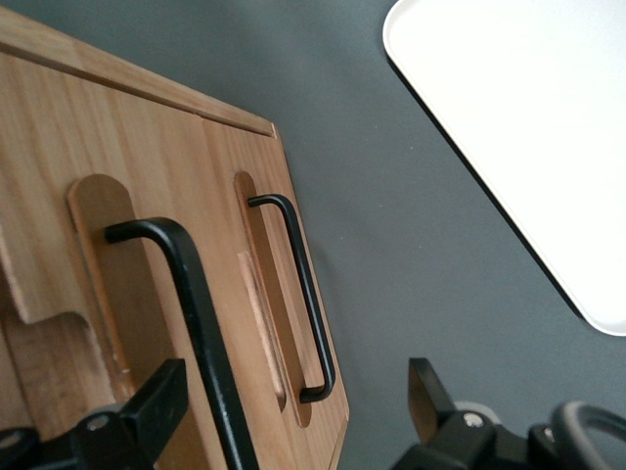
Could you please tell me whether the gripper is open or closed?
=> Open
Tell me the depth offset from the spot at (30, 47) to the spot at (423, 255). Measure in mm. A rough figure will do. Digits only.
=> 258
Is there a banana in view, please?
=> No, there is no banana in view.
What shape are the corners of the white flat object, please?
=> Rounded
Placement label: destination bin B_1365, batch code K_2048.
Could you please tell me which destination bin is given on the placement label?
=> The destination bin is B_1365.
